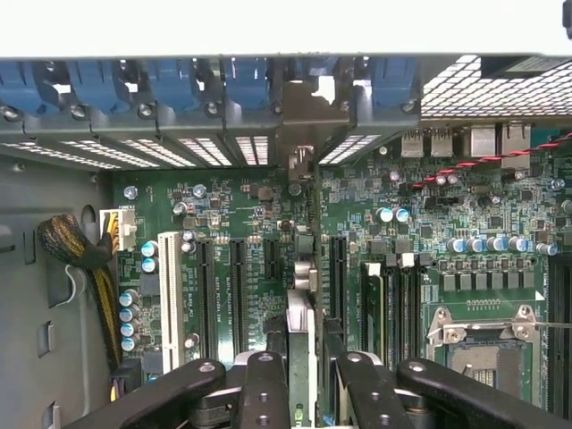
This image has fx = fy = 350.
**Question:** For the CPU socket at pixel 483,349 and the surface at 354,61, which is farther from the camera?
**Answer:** the CPU socket at pixel 483,349

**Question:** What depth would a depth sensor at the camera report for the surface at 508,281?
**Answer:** 8.7 inches

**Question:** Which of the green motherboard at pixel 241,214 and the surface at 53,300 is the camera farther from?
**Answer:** the green motherboard at pixel 241,214

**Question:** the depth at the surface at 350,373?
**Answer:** 3.9 inches

